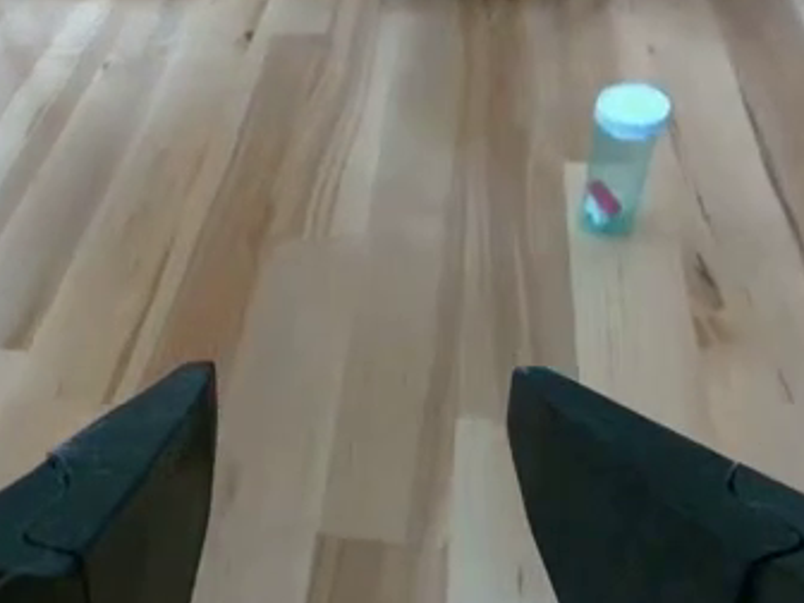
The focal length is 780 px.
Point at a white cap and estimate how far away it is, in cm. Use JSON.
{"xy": [632, 106], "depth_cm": 29.3}
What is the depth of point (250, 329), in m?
0.32
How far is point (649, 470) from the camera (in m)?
0.07
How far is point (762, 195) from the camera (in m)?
0.34
